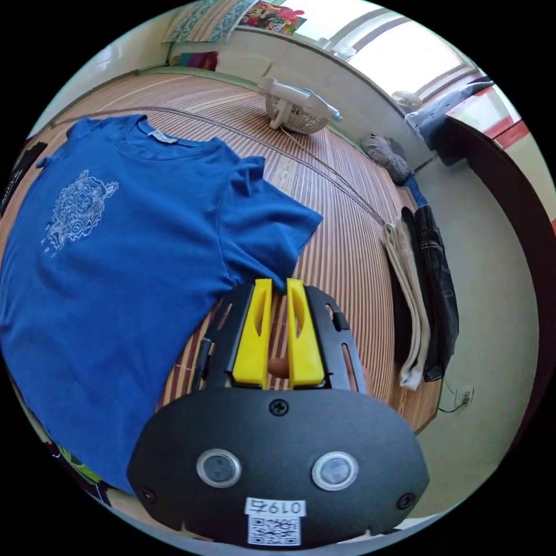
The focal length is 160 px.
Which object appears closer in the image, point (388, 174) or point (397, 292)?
point (397, 292)

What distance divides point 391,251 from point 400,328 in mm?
281

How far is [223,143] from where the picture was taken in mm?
325

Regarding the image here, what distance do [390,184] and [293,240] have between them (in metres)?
1.372

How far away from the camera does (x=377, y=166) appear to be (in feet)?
3.664

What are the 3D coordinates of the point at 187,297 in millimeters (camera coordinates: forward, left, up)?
(220, 140, -25)

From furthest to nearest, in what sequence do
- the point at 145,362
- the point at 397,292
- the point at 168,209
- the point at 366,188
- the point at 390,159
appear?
the point at 390,159, the point at 366,188, the point at 397,292, the point at 168,209, the point at 145,362

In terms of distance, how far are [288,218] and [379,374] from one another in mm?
473

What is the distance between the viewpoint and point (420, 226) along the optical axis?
42.1cm

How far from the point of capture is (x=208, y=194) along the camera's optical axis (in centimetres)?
27.2

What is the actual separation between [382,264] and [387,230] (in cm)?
16.2

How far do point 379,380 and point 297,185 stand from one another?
60.2cm

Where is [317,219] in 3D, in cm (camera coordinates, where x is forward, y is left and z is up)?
(39.2, -9.2, 15.7)

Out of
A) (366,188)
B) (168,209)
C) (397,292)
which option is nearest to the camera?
(168,209)

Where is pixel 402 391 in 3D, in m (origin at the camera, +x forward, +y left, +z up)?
(0.406, -0.439, -0.400)

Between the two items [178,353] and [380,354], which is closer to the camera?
[178,353]

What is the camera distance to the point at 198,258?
23.9cm

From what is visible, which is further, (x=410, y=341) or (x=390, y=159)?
(x=390, y=159)

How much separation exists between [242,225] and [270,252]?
75mm

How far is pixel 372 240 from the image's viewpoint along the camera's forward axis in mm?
530

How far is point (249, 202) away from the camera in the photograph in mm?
310

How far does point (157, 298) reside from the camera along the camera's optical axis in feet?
0.650

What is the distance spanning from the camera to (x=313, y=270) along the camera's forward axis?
1.153ft
